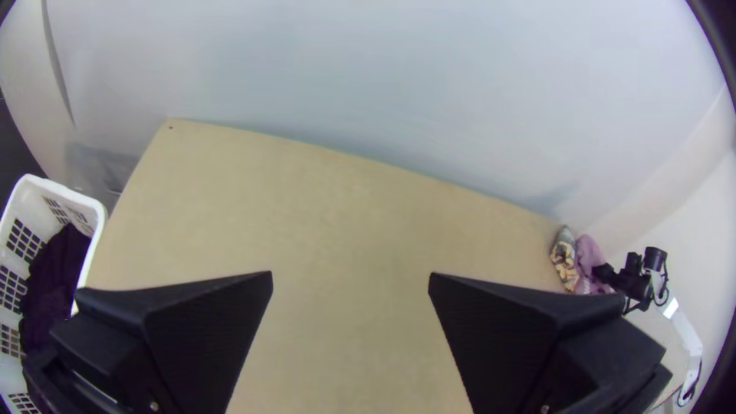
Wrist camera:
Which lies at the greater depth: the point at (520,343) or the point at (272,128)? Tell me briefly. The point at (272,128).
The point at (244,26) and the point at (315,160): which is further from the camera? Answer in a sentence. The point at (315,160) is deeper.
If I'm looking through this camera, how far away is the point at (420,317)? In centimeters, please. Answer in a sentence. It's roughly 37 cm from the lens.
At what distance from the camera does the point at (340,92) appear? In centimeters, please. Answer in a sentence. The camera is 42 cm from the point at (340,92).
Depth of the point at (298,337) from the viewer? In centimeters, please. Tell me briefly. 31 cm or so.
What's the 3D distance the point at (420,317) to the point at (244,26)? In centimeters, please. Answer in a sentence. They're about 52 cm apart.
